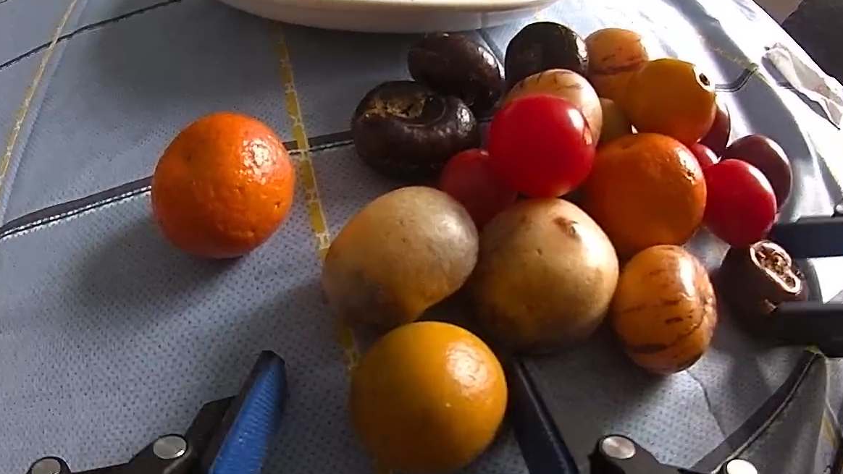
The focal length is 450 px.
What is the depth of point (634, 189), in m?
0.123
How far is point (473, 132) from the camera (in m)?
0.155
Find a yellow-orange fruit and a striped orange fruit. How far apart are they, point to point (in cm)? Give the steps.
Yellow-orange fruit: pixel (429, 397), depth ~ 8.8 cm
Striped orange fruit: pixel (664, 309), depth ~ 10.2 cm
Gap across the image ~ 6.6 cm
Depth gap = 10.2 - 8.8 = 1.4 cm
Straight-line distance = sqrt(gap across the image**2 + depth gap**2) = sqrt(6.6**2 + 1.4**2) = 6.7 cm
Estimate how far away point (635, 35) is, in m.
0.167
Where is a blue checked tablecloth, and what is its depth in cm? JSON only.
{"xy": [76, 281], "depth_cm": 13.2}
